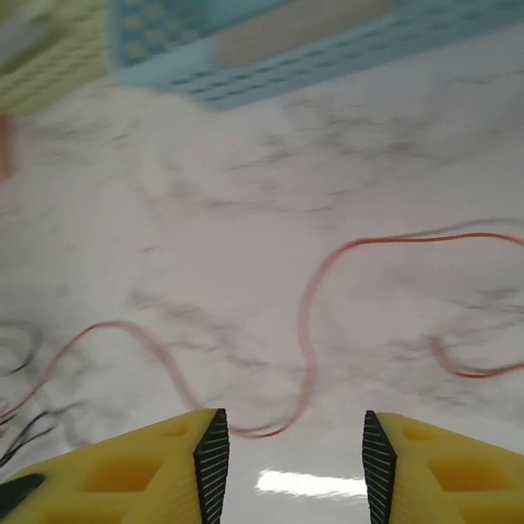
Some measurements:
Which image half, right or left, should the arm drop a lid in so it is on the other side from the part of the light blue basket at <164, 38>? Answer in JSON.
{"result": "right"}
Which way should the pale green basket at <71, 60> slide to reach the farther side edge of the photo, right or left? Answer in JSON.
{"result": "right"}
